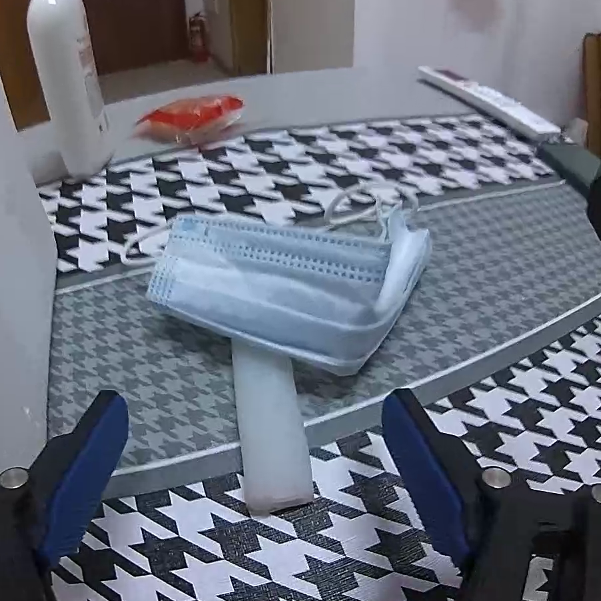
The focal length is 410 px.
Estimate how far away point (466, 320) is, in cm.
17.3
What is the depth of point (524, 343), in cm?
16.0
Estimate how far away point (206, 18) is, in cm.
294.0
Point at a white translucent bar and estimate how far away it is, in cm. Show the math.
Location: (270, 433)
Edge pixels: (238, 428), (303, 422)
Size in the image = √((303 - 238)² + (428 - 422)²) = 65 px
Real size ≈ 2.3 cm
Depth = focal length × real size / size in the image = 410 × 2.3 / 65 = 14.5 cm
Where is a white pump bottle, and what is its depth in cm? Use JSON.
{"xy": [68, 74], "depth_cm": 22.8}
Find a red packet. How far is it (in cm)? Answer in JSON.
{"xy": [194, 117], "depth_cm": 29.5}
